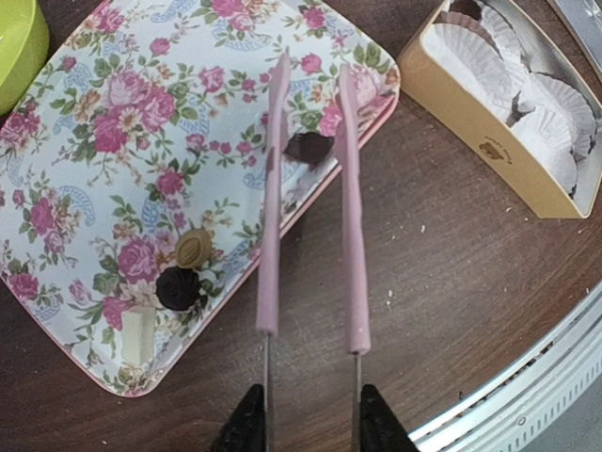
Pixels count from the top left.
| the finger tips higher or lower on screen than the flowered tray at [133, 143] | Lower. |
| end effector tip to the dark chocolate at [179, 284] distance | 115 mm. |
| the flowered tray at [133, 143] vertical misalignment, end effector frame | Up by 67 mm. |
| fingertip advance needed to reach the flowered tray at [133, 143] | 124 mm. |
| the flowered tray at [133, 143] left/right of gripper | Left. |
